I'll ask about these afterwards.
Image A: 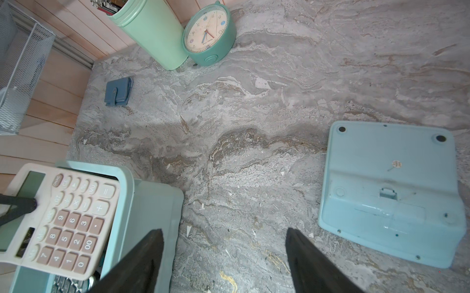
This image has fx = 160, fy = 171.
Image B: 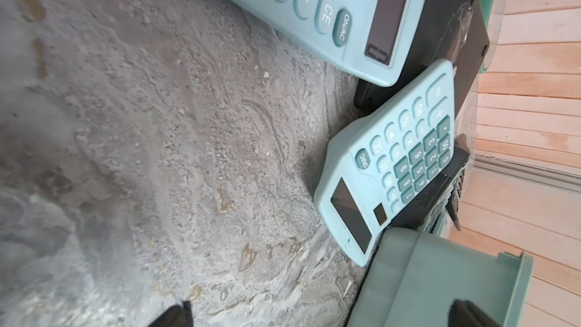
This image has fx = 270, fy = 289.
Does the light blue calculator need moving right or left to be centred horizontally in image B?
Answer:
left
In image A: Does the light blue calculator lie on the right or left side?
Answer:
right
